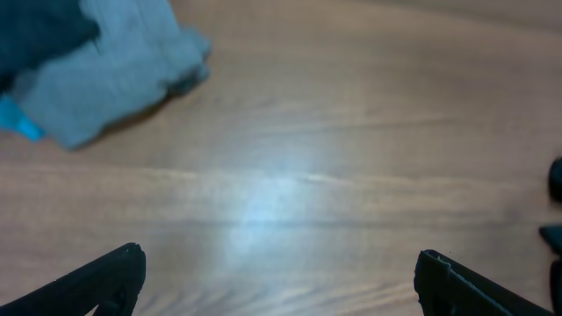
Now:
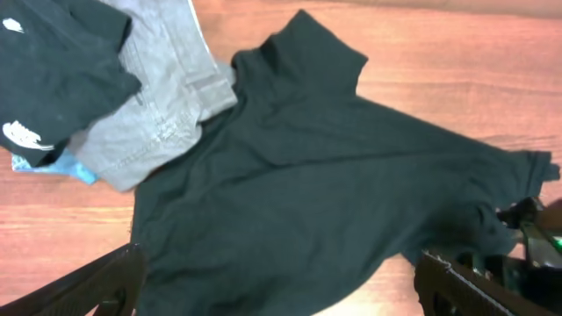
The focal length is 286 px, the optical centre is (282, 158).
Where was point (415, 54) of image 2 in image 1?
[377, 41]
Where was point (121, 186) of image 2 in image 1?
[70, 141]
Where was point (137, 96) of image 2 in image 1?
[92, 43]
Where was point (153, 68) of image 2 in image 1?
[112, 17]
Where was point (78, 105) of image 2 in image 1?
[23, 39]
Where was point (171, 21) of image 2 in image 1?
out of view
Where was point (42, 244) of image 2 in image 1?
out of view
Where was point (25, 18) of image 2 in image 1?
out of view
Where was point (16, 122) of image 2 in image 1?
out of view
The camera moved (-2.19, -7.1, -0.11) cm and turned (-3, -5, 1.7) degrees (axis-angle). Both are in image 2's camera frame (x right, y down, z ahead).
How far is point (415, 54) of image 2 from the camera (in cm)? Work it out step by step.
In image 1: (377, 41)
Lens distortion: small
With the camera's turn undone = (377, 41) rotated by (3, 5, -1.7) degrees = (404, 15)
Disparity in y = 15 - 54 = -39 px
Pixels from centre = 15 - 158 = -143 px
Depth = (focal length * move down - pixels from centre * move ahead) / disparity = (286 * (-7.1) - (-143) * (-0.11)) / (-39) = (-2030.6 - 15.73) / (-39) = -2046.33 / (-39) = 52.5 cm
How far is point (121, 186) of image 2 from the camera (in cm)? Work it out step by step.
In image 1: (70, 141)
Lens distortion: small
With the camera's turn undone = (70, 141) rotated by (3, 5, -1.7) degrees = (105, 133)
Disparity in y = 133 - 186 = -53 px
Pixels from centre = 133 - 158 = -25 px
Depth = (focal length * move down - pixels from centre * move ahead) / disparity = (286 * (-7.1) - (-25) * (-0.11)) / (-53) = (-2030.6 - 2.75) / (-53) = -2033.35 / (-53) = 38.4 cm
